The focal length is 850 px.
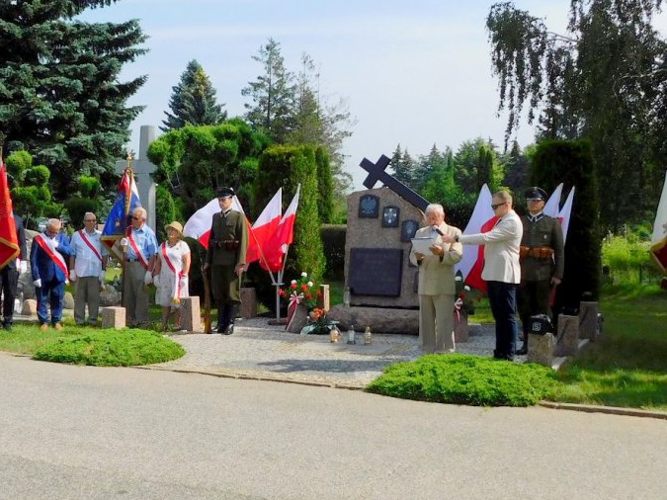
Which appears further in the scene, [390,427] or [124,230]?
[124,230]

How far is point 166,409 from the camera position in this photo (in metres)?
6.80

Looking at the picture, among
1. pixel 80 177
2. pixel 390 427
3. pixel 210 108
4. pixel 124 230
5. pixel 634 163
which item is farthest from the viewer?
pixel 210 108

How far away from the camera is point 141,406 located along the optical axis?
6.91 m

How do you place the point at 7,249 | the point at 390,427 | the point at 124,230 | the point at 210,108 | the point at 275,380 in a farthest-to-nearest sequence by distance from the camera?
the point at 210,108, the point at 124,230, the point at 7,249, the point at 275,380, the point at 390,427

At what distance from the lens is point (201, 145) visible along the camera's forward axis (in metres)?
23.4

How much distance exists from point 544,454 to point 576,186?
7.47m

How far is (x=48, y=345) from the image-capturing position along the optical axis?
9.84 metres

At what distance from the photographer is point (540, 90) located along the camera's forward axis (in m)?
22.3

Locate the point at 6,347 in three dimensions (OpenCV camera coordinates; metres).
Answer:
(-4.03, 1.20, 10.34)

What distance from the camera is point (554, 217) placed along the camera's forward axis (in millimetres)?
10419

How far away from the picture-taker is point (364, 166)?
1322cm

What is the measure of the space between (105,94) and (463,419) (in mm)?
28281

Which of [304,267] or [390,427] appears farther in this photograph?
[304,267]

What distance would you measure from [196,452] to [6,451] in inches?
47.4

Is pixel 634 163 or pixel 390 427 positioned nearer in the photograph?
pixel 390 427

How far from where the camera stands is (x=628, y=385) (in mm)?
8103

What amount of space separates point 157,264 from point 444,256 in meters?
5.02

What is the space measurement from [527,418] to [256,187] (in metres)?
9.09

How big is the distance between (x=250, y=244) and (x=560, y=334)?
5252mm

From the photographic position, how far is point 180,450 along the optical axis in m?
5.47

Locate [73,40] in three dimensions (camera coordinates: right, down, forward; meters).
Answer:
(-9.61, -7.76, 31.14)

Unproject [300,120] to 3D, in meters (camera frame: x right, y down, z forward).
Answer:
(-1.81, -7.13, 46.88)
